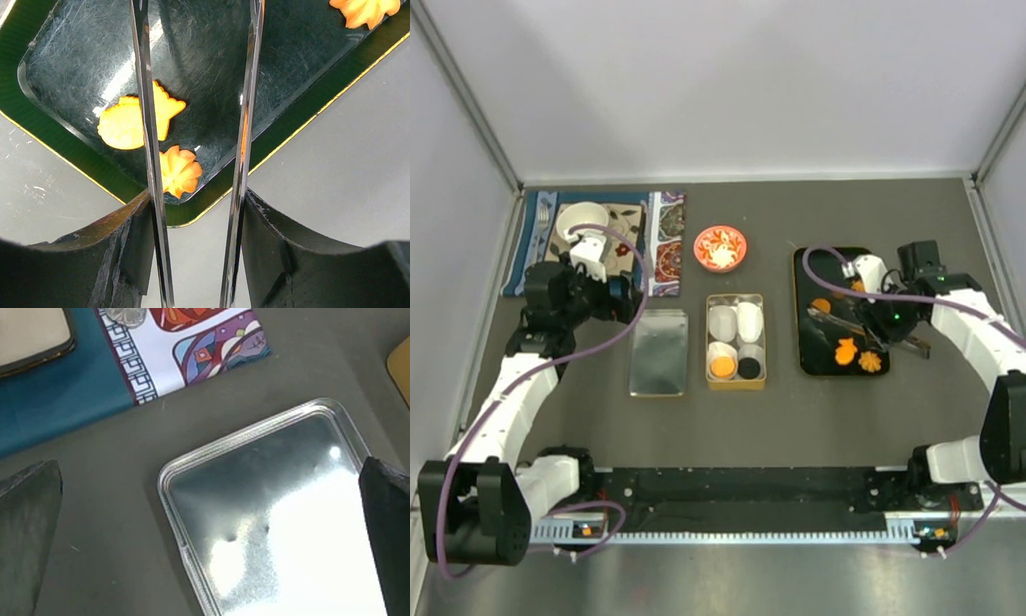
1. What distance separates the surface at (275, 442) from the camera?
30.6 cm.
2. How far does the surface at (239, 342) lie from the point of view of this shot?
31.0 cm.
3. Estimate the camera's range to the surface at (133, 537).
29.2 cm.
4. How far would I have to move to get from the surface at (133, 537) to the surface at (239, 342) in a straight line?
12.9 cm.
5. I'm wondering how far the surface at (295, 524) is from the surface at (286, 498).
1.5 cm.
